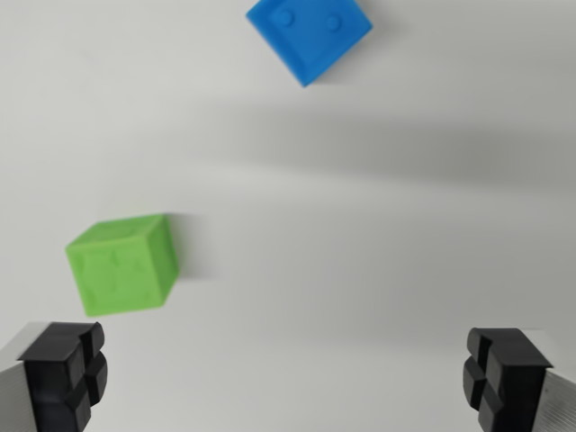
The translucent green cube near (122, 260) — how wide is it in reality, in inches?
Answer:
~2.9 in
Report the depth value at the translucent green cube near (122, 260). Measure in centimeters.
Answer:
~30.8 cm
